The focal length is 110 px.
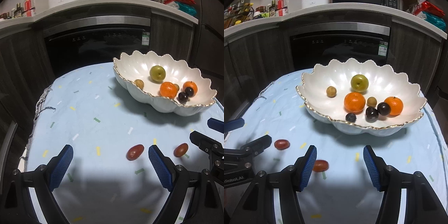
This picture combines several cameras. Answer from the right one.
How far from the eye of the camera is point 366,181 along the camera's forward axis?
0.127 meters

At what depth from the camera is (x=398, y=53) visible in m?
0.434

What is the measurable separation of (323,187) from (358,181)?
2.08 inches

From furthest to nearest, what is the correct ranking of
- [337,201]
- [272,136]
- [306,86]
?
[306,86] → [272,136] → [337,201]

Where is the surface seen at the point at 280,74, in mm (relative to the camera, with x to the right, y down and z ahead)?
(-370, -250, 604)

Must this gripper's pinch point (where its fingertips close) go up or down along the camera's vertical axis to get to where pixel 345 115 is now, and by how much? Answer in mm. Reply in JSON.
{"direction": "up", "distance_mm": 37}

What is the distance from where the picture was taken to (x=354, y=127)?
4.99 inches

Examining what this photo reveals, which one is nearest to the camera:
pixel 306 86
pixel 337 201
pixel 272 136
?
pixel 337 201

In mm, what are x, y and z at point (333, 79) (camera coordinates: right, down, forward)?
(-8, -97, 304)

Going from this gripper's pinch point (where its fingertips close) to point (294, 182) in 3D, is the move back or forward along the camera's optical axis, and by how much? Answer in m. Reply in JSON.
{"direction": "back", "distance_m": 0.064}

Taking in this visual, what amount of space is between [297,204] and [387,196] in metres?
0.056

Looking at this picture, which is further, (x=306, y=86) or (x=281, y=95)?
(x=281, y=95)

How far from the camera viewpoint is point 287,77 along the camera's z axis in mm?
386

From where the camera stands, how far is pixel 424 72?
43.2 cm

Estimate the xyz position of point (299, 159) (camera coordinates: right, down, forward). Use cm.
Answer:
(-3.5, 4.4, 8.9)

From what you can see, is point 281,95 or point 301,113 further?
point 281,95

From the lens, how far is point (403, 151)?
0.155 m

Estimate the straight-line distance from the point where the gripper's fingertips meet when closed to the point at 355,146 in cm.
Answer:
5.6

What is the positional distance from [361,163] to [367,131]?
2.13 inches

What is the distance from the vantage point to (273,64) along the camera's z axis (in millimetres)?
519

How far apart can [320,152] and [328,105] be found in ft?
0.361

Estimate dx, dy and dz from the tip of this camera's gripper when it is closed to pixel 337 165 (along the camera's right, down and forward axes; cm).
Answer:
(-0.5, 3.9, 2.3)

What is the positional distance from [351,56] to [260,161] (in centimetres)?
60.2

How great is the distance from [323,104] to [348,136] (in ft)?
0.314

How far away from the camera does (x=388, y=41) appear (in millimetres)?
409

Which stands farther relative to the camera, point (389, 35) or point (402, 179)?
point (389, 35)

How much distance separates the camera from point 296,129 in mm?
203
